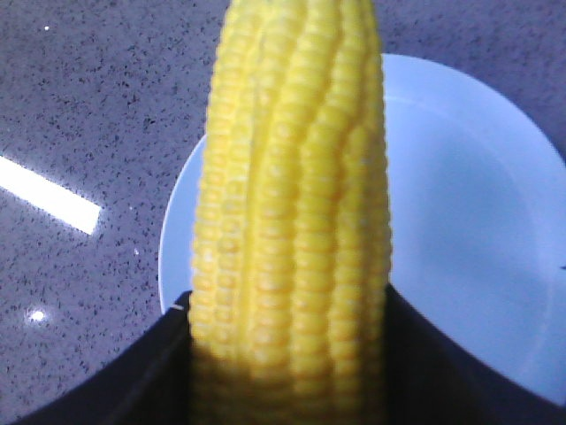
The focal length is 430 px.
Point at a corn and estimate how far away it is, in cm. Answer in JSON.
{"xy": [291, 220], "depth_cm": 8.2}
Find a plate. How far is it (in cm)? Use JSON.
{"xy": [470, 220], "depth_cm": 19.2}
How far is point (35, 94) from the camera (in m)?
0.292
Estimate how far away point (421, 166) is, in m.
0.203
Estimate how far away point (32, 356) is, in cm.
25.6
